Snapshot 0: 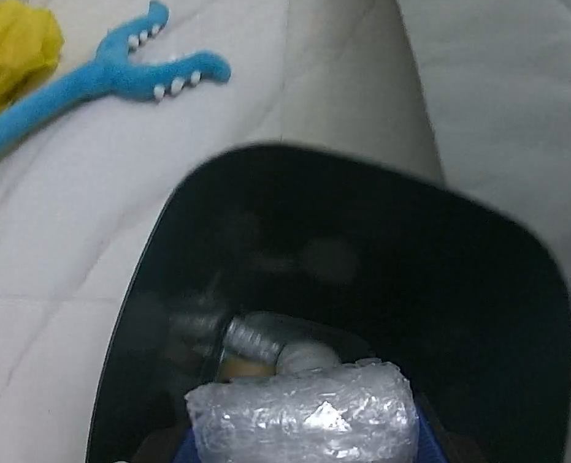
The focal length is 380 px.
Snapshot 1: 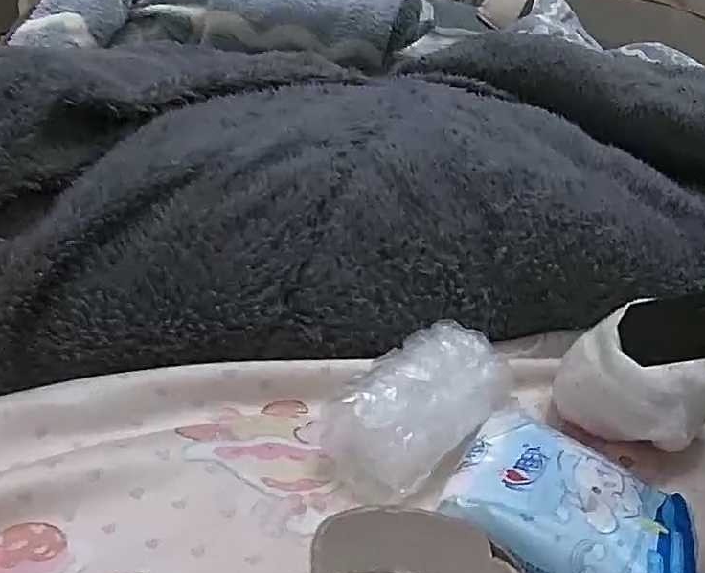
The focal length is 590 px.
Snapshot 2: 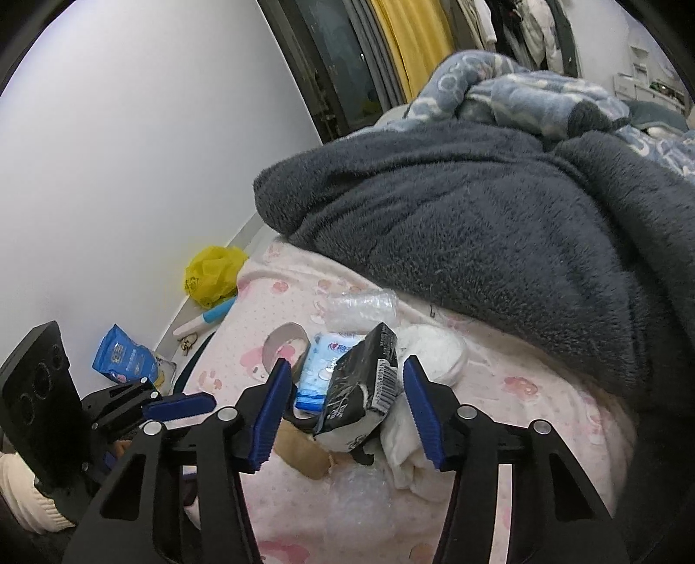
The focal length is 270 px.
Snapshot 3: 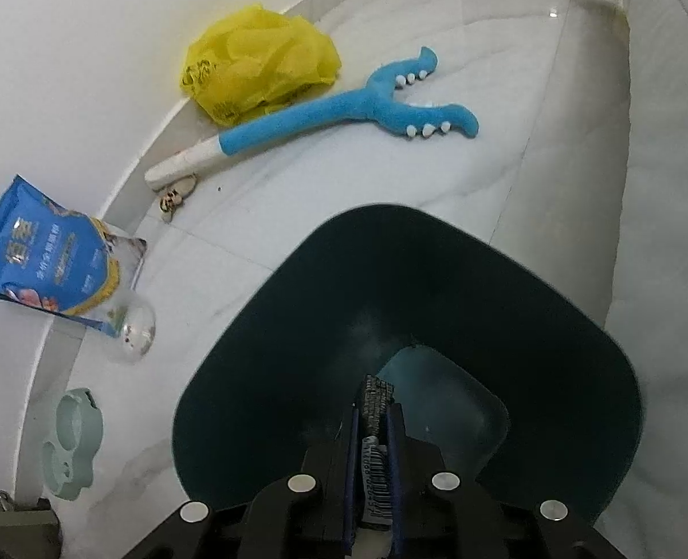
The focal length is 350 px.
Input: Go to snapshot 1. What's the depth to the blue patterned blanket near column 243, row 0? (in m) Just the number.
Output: 0.480
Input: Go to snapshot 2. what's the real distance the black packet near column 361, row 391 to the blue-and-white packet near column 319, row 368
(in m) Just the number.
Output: 0.086
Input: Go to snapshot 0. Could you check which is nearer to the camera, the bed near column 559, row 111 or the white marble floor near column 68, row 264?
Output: bed
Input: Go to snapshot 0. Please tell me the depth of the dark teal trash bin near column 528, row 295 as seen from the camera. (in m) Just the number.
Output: 0.188
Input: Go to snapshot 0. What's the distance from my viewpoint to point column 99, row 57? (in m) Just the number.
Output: 0.523
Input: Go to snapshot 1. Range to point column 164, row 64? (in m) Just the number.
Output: 0.263
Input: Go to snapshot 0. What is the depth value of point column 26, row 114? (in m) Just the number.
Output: 0.466
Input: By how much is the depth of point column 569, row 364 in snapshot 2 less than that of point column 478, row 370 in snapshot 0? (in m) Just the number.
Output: 0.097
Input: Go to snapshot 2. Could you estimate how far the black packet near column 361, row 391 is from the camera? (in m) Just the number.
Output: 0.123
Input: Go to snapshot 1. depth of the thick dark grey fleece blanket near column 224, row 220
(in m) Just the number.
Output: 0.196
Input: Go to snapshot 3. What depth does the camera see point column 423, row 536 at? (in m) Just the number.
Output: 0.058
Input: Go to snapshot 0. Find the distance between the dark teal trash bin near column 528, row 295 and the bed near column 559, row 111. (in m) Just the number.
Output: 0.116
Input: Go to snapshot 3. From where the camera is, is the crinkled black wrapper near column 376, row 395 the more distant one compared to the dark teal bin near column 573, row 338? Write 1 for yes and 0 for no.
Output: 0
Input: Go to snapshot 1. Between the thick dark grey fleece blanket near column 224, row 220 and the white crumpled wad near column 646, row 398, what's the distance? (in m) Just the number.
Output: 0.150
